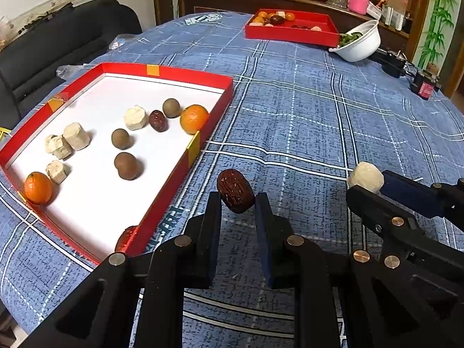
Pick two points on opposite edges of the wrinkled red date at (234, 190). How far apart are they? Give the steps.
Physical size ≈ 2.7 cm
Opposite edges: (221, 171), (247, 209)
Apparent size = √((247 - 221)² + (209 - 171)²) = 46 px
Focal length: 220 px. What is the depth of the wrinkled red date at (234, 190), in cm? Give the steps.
Depth = focal length · physical size / apparent size = 220 · 2.7 / 46 = 12.9 cm
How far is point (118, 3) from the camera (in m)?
0.960
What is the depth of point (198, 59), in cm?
37.2
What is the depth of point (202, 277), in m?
0.065
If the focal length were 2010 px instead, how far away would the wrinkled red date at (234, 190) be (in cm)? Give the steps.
Depth = focal length · physical size / apparent size = 2010 · 2.7 / 46 = 118.0 cm
